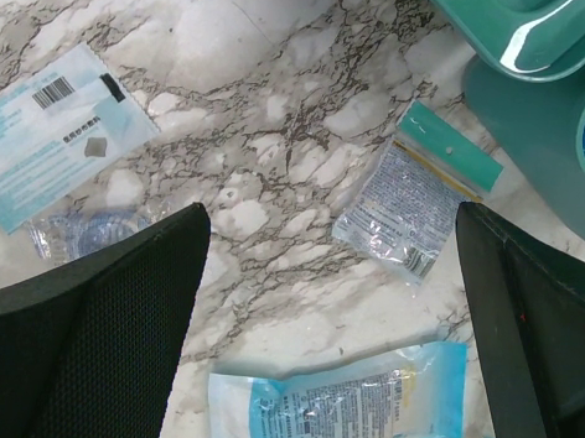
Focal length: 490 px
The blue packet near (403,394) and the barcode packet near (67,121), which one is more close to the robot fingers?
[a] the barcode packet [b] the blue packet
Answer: [a] the barcode packet
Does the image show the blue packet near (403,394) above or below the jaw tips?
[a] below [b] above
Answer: [a] below
